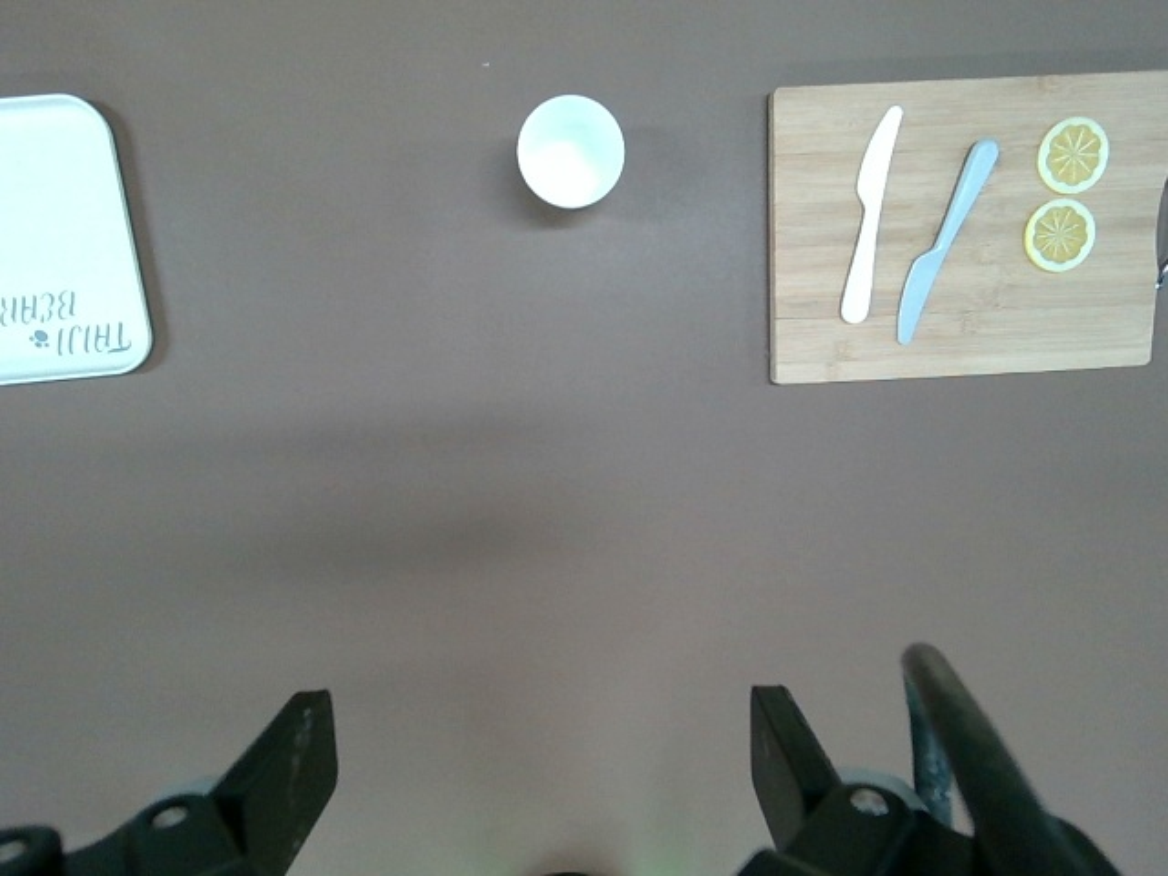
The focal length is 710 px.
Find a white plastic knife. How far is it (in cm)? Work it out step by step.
Pixel: (878, 156)
Opposite edges: (850, 322), (886, 112)
Size in the image = sqrt((886 - 850)**2 + (322 - 112)**2) = 213 px
Actual size ~ 16.8 cm
Distance from the camera = focal length * actual size / size in the image = 710 * 16.8 / 213 = 56.0 cm
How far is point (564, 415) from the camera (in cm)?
61.3
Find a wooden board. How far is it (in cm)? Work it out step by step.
Pixel: (999, 314)
Opposite edges: (964, 81), (976, 373)
Size in the image = sqrt((976 - 964)**2 + (373 - 81)**2) = 292 px
Actual size ~ 23.7 cm
Distance from the camera = focal length * actual size / size in the image = 710 * 23.7 / 292 = 57.6 cm
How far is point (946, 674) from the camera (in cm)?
11.5
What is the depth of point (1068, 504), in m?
0.638
